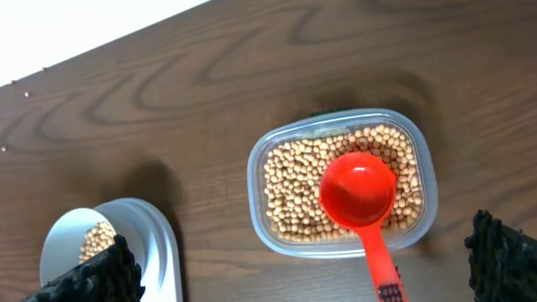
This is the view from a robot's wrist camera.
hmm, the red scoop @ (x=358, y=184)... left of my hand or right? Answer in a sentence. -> The red scoop @ (x=358, y=184) is positioned to the gripper's right.
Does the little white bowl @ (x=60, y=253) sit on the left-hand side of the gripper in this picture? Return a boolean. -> True
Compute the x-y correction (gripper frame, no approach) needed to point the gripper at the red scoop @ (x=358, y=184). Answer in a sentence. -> The in-plane displacement from the gripper axis to the red scoop @ (x=358, y=184) amounts to 5.8 centimeters to the right and 8.9 centimeters down.
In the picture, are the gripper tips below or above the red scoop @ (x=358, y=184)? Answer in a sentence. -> The gripper tips appear below the red scoop @ (x=358, y=184) in the picture.
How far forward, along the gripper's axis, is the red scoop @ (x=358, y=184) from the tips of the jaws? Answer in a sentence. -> Only counting the approach direction, the red scoop @ (x=358, y=184) is forward of the fingertip plane by 18.4 centimeters.
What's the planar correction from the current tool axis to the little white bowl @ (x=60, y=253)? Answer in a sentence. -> The sideways and vertical offset from the gripper's axis to the little white bowl @ (x=60, y=253) is 26.8 centimeters to the left and 20.9 centimeters down.
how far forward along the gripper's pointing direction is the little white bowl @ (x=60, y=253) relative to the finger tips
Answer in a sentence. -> The forward offset of the little white bowl @ (x=60, y=253) from the gripper's fingertips along the gripper's pointing direction is 22.1 centimeters.
